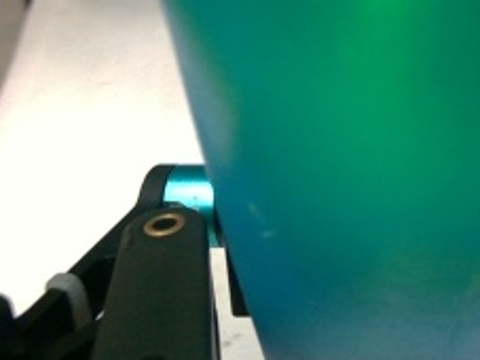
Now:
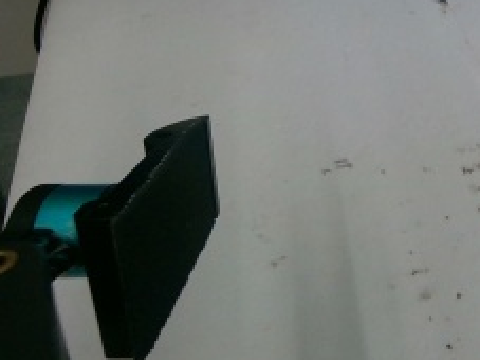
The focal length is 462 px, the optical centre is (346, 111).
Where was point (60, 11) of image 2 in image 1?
[16, 82]
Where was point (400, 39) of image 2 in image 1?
hidden
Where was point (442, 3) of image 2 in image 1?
hidden
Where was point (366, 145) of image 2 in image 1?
hidden
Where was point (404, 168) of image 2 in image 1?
hidden
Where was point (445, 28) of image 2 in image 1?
hidden
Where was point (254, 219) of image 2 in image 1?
hidden
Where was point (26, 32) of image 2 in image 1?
hidden
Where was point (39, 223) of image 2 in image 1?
on the gripper
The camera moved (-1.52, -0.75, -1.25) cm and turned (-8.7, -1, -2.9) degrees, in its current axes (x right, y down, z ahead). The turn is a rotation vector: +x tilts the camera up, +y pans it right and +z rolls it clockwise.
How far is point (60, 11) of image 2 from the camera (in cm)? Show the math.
Same point in image 1: (16, 82)
Lens distortion: small
Corrected for the turn = (16, 82) rotated by (8.7, 1, 2.9) degrees = (24, -6)
Parallax in x = 24 - 60 = -36 px
Pixels from centre = 24 - 346 = -322 px
Depth = (focal length * move right - pixels from centre * move ahead) / parallax = (462 * (-1.52) - (-322) * (-1.25)) / (-36) = (-702.24 - 402.5) / (-36) = -1104.74 / (-36) = 30.7 cm
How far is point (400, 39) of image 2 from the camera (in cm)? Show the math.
Same point in image 1: hidden, so can't triangulate
Depth by eye: about 29.7 cm
